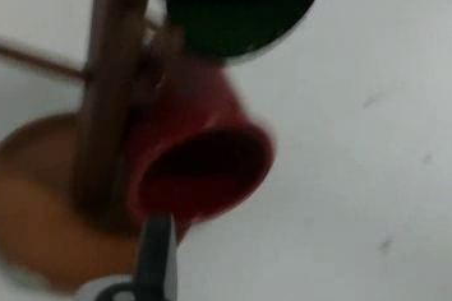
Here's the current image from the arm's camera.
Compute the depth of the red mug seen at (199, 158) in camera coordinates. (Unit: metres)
0.551 metres

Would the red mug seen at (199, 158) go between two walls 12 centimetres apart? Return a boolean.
True

